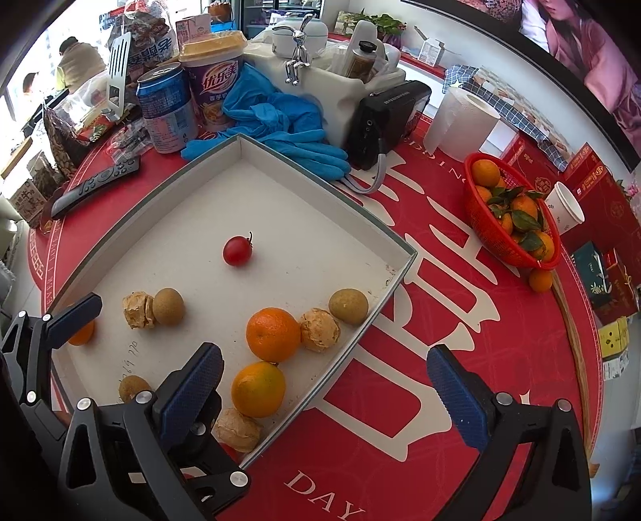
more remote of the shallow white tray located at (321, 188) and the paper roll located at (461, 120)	paper roll
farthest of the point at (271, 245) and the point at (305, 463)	point at (271, 245)
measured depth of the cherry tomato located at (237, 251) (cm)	17
